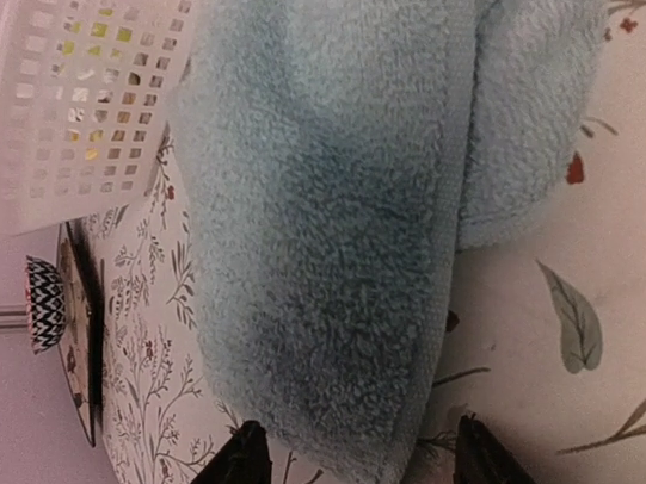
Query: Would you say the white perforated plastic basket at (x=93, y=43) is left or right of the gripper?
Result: left
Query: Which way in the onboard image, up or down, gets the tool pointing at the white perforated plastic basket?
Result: up
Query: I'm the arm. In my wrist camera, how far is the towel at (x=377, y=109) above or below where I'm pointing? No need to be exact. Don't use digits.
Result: up seven centimetres
